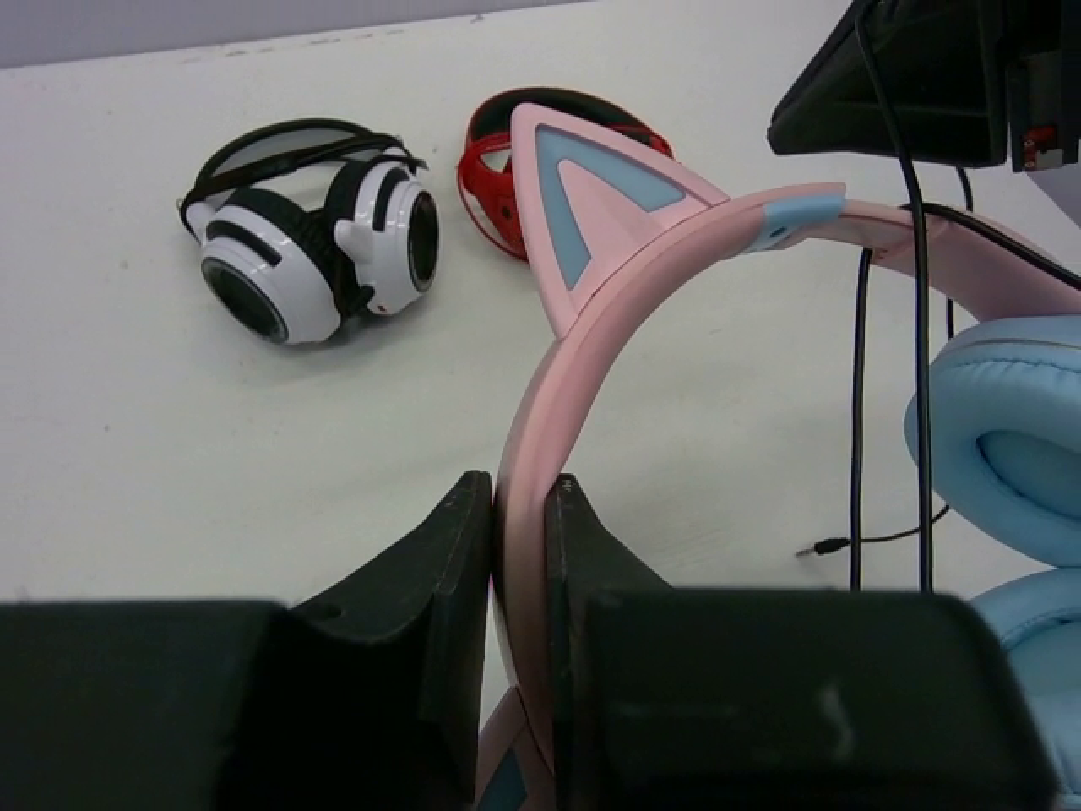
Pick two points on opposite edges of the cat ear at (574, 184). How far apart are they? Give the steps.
True size ≈ 4.0 cm
Edge pixels: (514, 111), (632, 255)
Size in the image = √((632 - 514)² + (255 - 111)²) = 186 px
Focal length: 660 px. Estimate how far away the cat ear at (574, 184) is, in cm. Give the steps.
Distance from the camera = focal length × true size / size in the image = 660 × 4.0 / 186 = 14.2 cm
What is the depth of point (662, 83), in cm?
62.9
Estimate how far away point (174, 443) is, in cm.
39.9
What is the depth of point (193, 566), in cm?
36.6
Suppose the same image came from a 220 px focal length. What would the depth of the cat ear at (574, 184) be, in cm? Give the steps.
Distance from the camera = focal length × true size / size in the image = 220 × 4.0 / 186 = 4.7 cm
